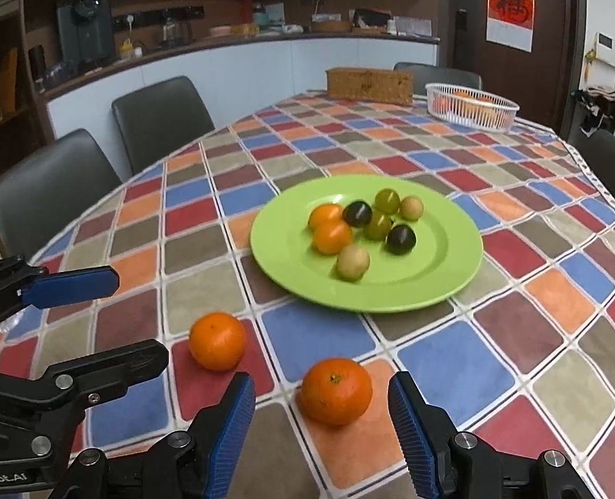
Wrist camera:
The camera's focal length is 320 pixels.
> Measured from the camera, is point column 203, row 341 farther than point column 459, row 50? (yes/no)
No.
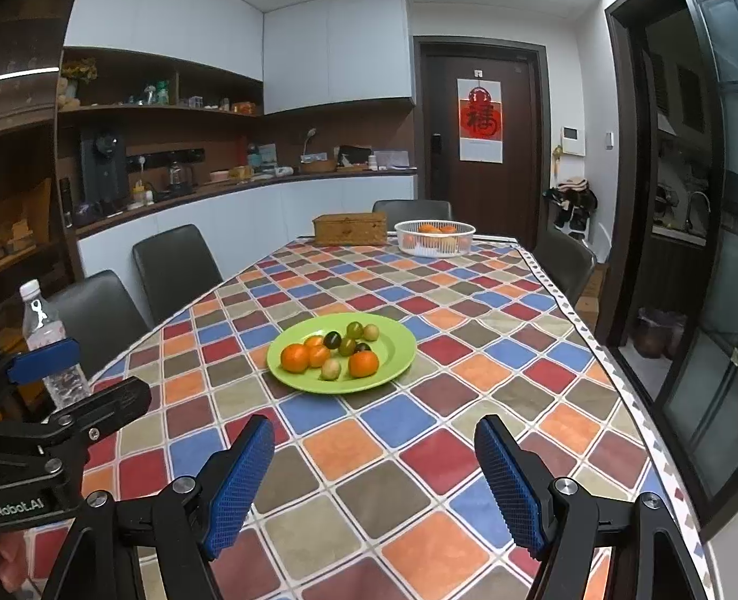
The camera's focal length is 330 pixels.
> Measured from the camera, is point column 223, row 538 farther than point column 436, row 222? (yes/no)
No.
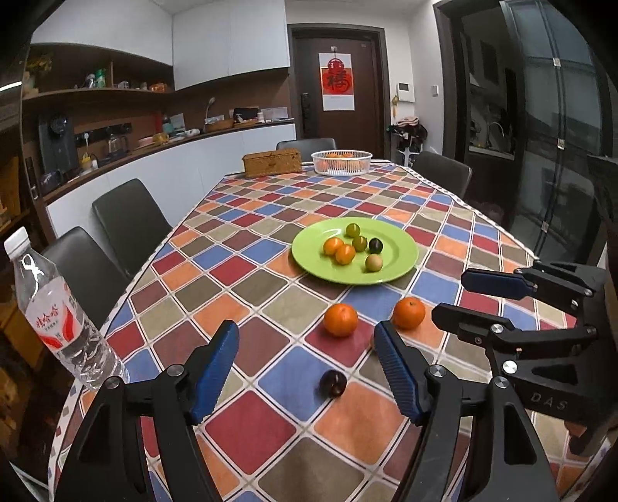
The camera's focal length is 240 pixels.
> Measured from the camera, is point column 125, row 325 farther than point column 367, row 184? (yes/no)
No.
